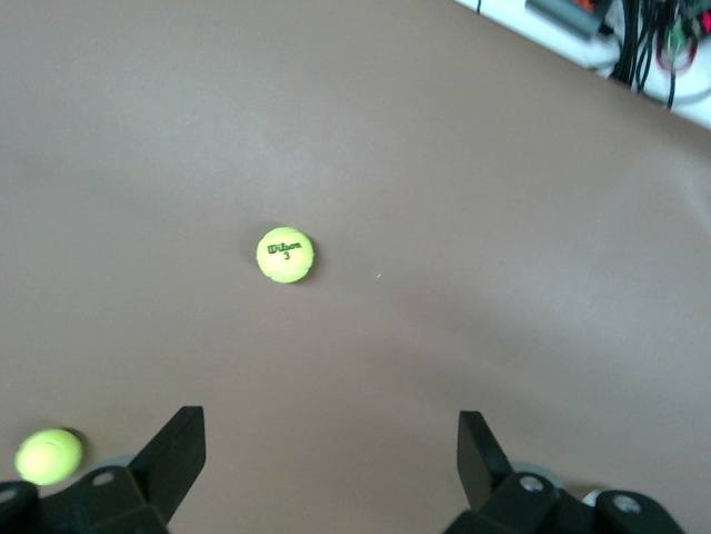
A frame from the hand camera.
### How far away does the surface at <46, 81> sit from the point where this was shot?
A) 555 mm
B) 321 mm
A

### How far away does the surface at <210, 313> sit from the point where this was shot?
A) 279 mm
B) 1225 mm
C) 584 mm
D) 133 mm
C

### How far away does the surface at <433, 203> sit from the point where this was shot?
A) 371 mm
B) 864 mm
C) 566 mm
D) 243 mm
C

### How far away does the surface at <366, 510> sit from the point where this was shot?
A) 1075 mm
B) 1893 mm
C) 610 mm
C

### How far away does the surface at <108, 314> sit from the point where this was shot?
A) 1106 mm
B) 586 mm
B

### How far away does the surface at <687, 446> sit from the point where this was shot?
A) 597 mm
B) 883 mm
A

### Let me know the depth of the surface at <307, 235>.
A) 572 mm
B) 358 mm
A

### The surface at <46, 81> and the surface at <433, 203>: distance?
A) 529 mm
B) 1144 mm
A

